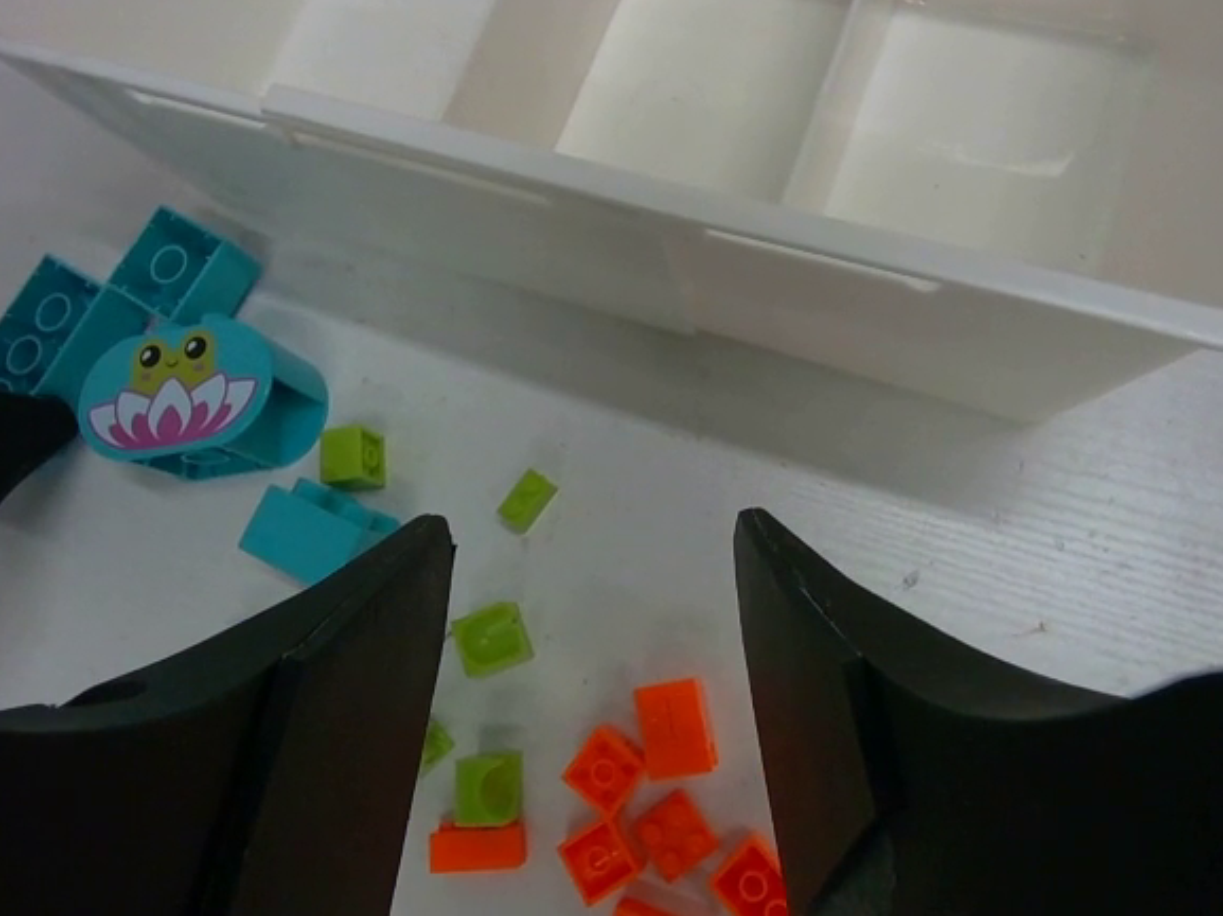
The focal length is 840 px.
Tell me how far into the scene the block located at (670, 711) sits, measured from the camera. Maybe 20.3 cm.
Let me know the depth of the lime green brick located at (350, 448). Roughly 23.8 cm.
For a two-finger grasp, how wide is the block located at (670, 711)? Roughly 1.7 cm.
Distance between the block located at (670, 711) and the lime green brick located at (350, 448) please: Straight line: 11.4 cm.
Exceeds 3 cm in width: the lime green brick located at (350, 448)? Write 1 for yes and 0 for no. 0
